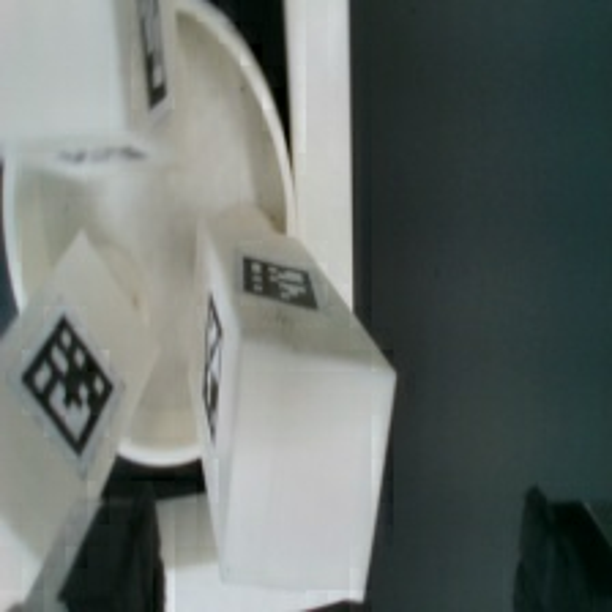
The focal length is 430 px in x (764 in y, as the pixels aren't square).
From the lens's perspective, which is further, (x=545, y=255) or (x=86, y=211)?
(x=545, y=255)

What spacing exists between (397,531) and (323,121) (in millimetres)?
133

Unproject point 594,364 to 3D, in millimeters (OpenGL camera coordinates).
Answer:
(142, -18, -217)

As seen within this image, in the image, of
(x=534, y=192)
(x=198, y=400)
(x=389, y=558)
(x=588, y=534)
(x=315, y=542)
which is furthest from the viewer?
(x=389, y=558)

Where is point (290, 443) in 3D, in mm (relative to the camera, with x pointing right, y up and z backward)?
(-4, -18, -96)

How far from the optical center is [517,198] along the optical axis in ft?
0.642

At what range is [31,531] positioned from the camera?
0.360 feet

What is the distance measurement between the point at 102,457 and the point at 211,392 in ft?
0.125

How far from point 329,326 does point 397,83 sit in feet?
0.320

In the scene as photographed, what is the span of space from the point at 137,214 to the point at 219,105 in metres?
0.041

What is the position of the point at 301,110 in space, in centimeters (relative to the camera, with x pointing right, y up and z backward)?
(-0.3, 3.7, -14.8)

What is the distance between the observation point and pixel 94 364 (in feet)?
0.454

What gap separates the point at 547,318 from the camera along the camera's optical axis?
8.24 inches

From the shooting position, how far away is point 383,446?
9.9cm

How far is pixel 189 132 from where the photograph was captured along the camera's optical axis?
0.542 feet

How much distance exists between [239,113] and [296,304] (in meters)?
0.073

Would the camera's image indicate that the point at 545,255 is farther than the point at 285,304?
Yes

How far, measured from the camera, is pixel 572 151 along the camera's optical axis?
19.4 cm

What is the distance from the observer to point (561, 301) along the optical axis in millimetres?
208

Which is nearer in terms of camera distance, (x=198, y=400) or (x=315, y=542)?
(x=315, y=542)

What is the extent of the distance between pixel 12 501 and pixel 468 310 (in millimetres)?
179

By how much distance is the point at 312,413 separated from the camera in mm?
95

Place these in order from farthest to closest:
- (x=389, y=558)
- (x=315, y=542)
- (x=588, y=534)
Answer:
(x=389, y=558) → (x=315, y=542) → (x=588, y=534)
